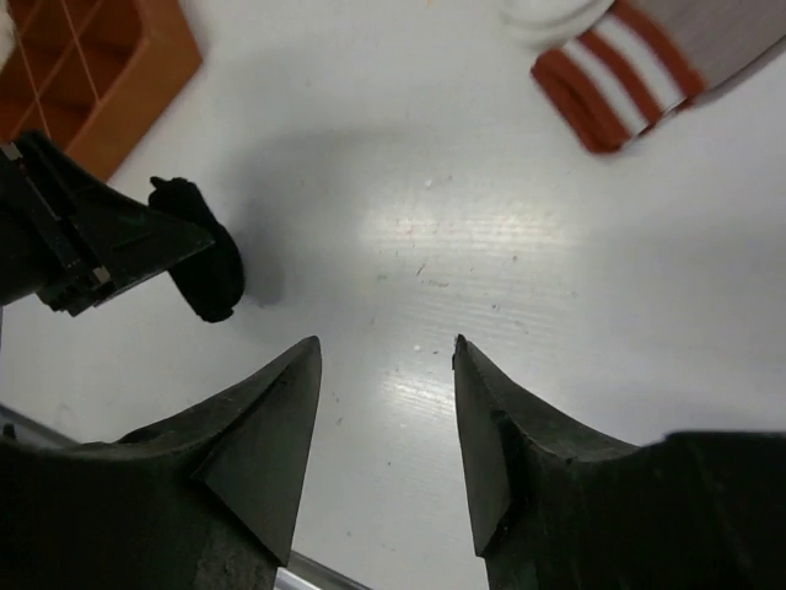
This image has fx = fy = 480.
If you want to line up with the plain white fabric sock at pixel x=542, y=23, is it a left or a right move? right
left or right of the gripper, the tan sock at pixel x=656, y=54? right
How far forward, along the gripper's axis, is the plain white fabric sock at pixel x=542, y=23 from the tips of the jaws? Report lengths in centimetres. Just the number. 20.0
